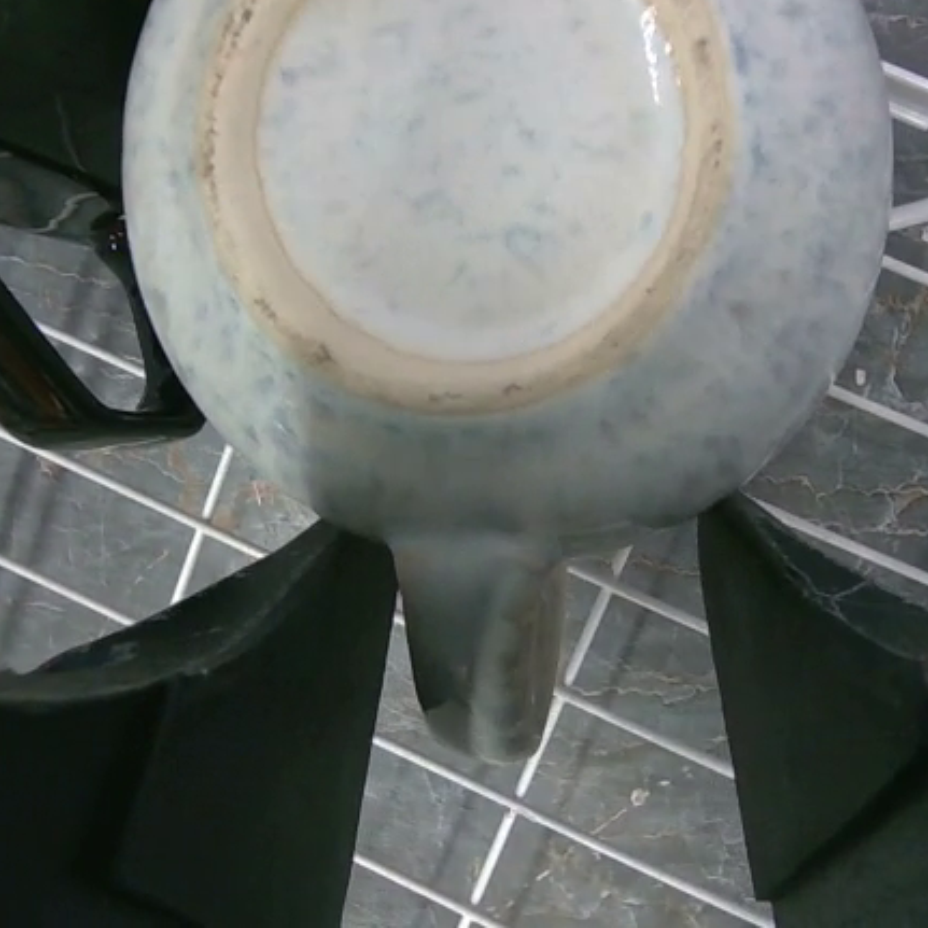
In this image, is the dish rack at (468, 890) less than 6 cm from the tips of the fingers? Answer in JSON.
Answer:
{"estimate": false}
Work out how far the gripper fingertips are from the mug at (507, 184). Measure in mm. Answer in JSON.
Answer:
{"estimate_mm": 80}
